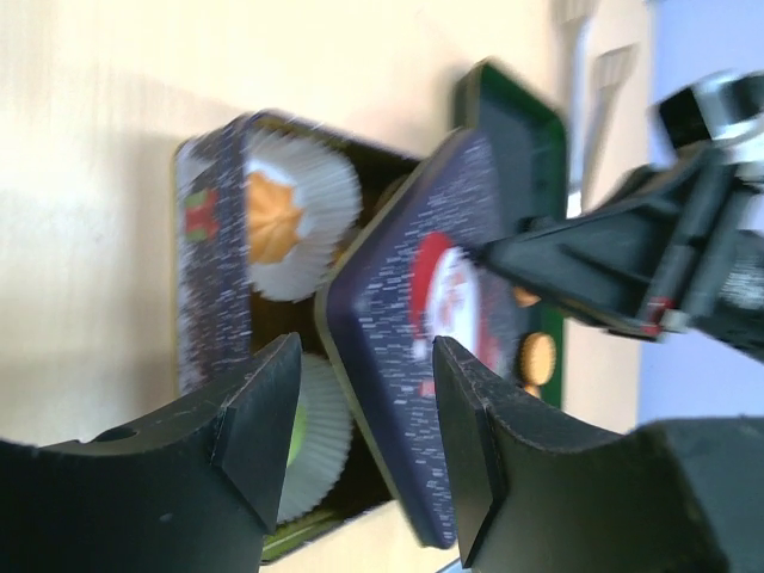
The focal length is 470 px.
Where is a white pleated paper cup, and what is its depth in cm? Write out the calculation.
Pixel: (314, 470)
Endpoints: (301, 439), (348, 446)
Apparent size = √((348 - 301)² + (446 - 439)²) = 48 px
Physical size ≈ 2.1 cm
Depth = focal length × physical size / apparent size = 470 × 2.1 / 48 = 20.6 cm
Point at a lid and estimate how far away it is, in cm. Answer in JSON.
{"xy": [407, 285], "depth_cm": 18.1}
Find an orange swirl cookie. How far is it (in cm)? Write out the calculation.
Pixel: (275, 215)
Endpoints: (273, 182), (276, 262)
Apparent size = √((276 - 273)² + (262 - 182)²) = 80 px
Physical size ≈ 3.2 cm
Depth = focal length × physical size / apparent size = 470 × 3.2 / 80 = 18.8 cm
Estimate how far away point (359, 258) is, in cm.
16.9
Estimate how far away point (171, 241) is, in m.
0.190
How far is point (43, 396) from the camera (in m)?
0.159
